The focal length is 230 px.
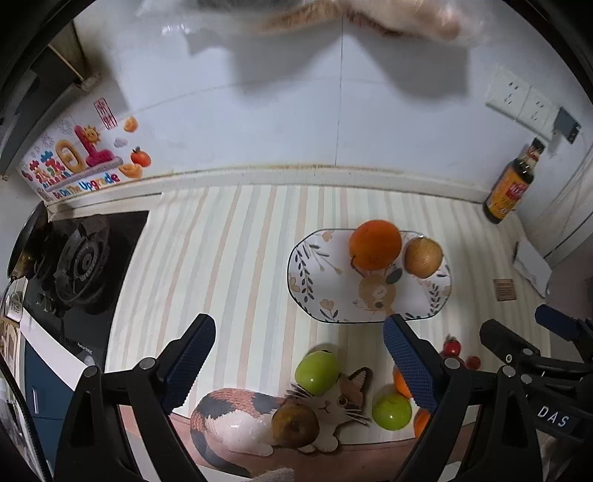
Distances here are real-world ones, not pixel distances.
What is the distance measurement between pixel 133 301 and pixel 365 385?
17.65 inches

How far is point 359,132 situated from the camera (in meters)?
0.357

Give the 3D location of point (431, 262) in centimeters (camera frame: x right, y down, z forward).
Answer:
(20.4, 1.7, 30.8)

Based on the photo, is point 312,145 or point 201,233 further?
point 201,233

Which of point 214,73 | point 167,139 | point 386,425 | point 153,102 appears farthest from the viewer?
point 167,139

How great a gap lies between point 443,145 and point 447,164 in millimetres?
55

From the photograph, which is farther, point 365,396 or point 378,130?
point 378,130

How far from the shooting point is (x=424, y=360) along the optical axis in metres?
0.070

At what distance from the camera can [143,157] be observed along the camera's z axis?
40.9 centimetres

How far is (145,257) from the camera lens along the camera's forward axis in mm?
409

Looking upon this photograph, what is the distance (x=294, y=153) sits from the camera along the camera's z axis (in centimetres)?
41.5

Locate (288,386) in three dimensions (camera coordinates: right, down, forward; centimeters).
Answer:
(-1.4, 19.7, 29.2)

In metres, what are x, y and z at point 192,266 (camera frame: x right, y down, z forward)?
(-0.199, 0.028, 0.395)

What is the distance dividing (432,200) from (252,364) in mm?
488

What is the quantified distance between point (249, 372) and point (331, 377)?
0.125 metres

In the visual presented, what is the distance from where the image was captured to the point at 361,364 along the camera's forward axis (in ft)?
0.991

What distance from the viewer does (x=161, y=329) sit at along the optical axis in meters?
0.338

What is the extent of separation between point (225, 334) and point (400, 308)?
0.279 m

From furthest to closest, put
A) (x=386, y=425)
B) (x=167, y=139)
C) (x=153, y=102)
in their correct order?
1. (x=167, y=139)
2. (x=153, y=102)
3. (x=386, y=425)

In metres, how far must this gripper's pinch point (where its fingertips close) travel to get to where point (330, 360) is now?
0.184

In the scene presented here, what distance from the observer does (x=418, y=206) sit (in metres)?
0.435

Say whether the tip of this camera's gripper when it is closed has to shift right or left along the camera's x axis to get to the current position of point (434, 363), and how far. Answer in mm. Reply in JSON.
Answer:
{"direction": "right", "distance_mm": 52}

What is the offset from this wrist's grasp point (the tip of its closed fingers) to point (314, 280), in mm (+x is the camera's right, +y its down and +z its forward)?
(26, 11, 232)

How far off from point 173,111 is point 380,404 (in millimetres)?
580

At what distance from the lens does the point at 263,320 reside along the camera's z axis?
13.53 inches

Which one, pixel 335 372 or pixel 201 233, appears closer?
pixel 335 372

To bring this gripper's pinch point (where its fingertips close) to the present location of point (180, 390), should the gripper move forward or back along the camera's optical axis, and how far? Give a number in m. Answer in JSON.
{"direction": "back", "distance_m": 0.062}
